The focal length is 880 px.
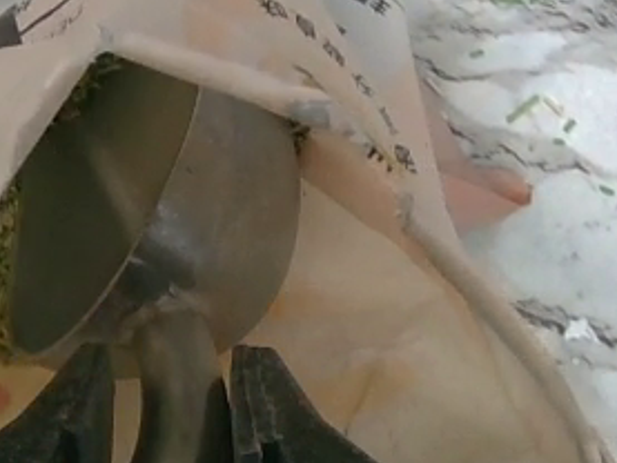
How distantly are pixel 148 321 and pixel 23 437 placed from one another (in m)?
0.057

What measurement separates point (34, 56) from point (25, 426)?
4.6 cm

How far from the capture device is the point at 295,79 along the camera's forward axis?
5.15 inches

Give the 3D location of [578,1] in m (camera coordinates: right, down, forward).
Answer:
(0.079, -0.068, 0.271)

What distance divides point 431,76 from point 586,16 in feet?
0.158

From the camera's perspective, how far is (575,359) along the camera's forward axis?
0.288 m

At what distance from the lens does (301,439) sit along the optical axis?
3.92 inches

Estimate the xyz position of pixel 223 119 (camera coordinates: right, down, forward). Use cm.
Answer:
(-1.5, -2.0, 15.8)

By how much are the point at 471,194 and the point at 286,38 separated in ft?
0.502

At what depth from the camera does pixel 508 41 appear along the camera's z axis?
27.5 cm

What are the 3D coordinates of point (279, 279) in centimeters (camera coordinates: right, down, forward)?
(-0.6, 0.9, 17.0)

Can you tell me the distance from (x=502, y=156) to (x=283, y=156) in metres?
0.129

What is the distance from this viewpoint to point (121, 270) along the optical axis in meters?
0.152

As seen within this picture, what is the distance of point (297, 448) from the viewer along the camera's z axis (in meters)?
0.096

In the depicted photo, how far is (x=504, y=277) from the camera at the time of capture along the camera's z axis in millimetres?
287

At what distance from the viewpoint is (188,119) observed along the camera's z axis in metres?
0.154

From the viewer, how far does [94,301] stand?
0.153 meters

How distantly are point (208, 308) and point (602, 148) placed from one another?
6.44 inches
